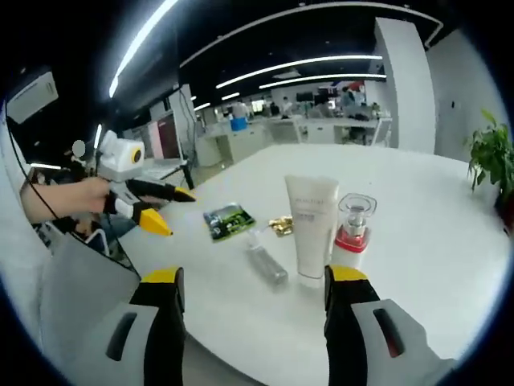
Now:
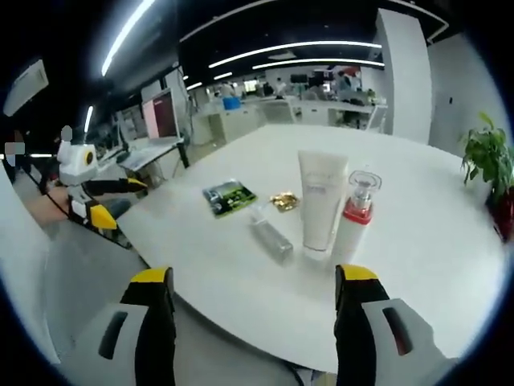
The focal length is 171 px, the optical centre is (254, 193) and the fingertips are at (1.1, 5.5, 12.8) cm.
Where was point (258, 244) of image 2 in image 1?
[254, 270]
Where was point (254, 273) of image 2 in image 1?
[247, 300]
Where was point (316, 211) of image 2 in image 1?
[307, 238]
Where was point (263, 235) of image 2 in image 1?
[258, 261]
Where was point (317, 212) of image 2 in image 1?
[308, 240]
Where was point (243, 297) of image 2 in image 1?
[235, 323]
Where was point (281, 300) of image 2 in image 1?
[272, 328]
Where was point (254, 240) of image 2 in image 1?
[250, 266]
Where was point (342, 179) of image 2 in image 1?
[332, 206]
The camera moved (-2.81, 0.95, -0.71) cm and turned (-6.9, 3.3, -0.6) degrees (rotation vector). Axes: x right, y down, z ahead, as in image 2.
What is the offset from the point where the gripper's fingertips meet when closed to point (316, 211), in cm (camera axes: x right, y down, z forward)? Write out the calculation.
Same point in image 1: (307, 238)
Lens distortion: small
With the camera's turn undone = (307, 238) rotated by (6.9, -3.3, 0.6) degrees = (295, 217)
Parallax in x = 295 - 316 = -21 px
Pixels from centre = 295 - 254 = 41 px
Depth = (focal length * move right - pixels from centre * move ahead) / parallax = (171 * (-2.81) - 41 * (-0.71)) / (-21) = (-480.51 - (-29.11)) / (-21) = -451.4 / (-21) = 21.5 cm
Right of the camera ≈ 8.3 cm
Down from the camera ≈ 2.3 cm
Offset = (right, down, depth) - fingertips = (8.3, 2.3, 21.5) - (1.1, 5.5, 12.8) = (7.2, -3.2, 8.7) cm
Would closing now pinch that exact spot? no
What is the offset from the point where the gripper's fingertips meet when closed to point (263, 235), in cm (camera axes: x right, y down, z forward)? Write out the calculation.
Same point in image 1: (258, 261)
Lens distortion: small
With the camera's turn undone = (258, 261) rotated by (6.9, -3.3, 0.6) degrees = (248, 238)
Parallax in x = 248 - 263 = -15 px
Pixels from centre = 248 - 254 = -6 px
Depth = (focal length * move right - pixels from centre * move ahead) / parallax = (171 * (-2.81) - (-6) * (-0.71)) / (-15) = (-480.51 - 4.26) / (-15) = -484.77 / (-15) = 32.3 cm
Right of the camera = (x - centre x) * depth / focal length = (263 - 254) * 32.3 / 171 = 1.7 cm
Down from the camera = (y - centre y) * depth / focal length = (235 - 193) * 32.3 / 171 = 7.9 cm
Offset = (right, down, depth) - fingertips = (1.7, 7.9, 32.3) - (1.1, 5.5, 12.8) = (0.6, 2.4, 19.5) cm
Would closing now pinch that exact spot? no
